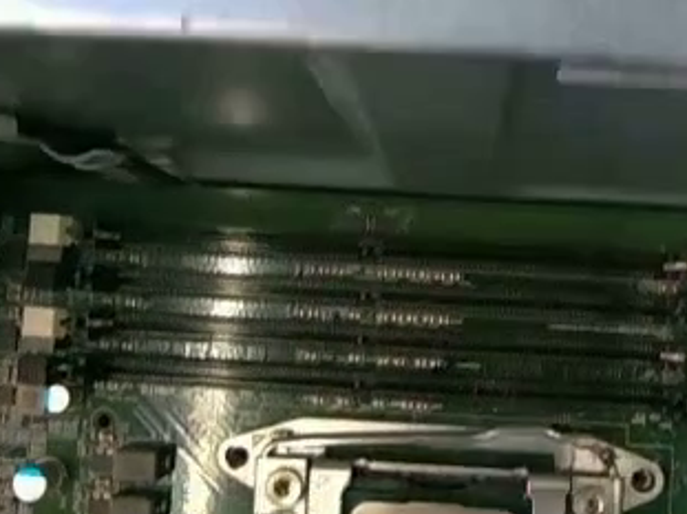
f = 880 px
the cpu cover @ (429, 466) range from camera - 198 mm
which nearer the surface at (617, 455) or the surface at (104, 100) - the surface at (104, 100)
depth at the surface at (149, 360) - 211 mm
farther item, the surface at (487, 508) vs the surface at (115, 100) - the surface at (487, 508)
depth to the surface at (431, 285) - 203 mm
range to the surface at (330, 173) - 188 mm
